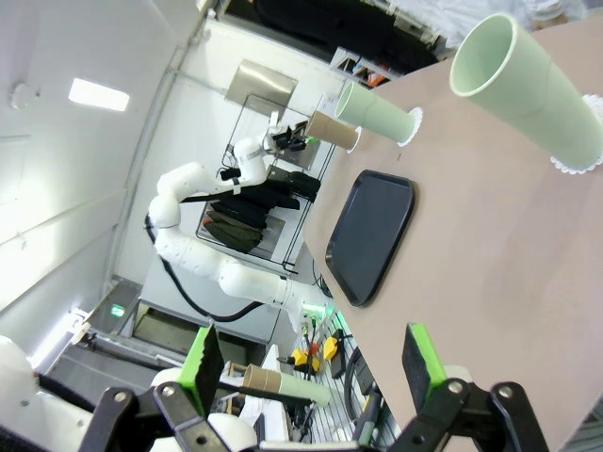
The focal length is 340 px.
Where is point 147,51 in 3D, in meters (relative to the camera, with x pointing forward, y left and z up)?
(2.958, 1.647, 1.924)

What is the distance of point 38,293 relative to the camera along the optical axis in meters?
2.421

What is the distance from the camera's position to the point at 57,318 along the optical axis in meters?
2.925

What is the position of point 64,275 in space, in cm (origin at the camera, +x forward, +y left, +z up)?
(292.5, 249.8, -42.5)

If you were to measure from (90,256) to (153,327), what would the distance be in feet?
4.446

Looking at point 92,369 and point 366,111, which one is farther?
point 92,369

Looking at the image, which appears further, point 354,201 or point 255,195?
point 255,195

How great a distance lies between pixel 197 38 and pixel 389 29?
3.010 m

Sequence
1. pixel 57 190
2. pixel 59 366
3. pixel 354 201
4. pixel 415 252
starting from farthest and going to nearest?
pixel 59 366 > pixel 57 190 > pixel 354 201 > pixel 415 252

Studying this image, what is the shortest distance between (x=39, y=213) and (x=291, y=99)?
10.871ft

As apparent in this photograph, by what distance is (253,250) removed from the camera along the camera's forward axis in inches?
180.31

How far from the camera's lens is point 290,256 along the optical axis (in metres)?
4.646

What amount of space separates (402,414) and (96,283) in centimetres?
459.5

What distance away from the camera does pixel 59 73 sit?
68.59 inches

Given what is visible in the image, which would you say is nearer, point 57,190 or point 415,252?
point 415,252

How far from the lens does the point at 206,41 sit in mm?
4006

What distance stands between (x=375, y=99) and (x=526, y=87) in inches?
18.63

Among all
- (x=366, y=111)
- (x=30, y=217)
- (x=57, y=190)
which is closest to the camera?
(x=366, y=111)

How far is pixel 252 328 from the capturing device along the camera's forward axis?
191.72 inches

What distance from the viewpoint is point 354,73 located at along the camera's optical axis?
356.0cm

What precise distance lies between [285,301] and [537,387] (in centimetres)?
94.5

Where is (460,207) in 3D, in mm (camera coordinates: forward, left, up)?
(449, -220, 38)

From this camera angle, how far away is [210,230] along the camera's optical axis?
4.154 meters
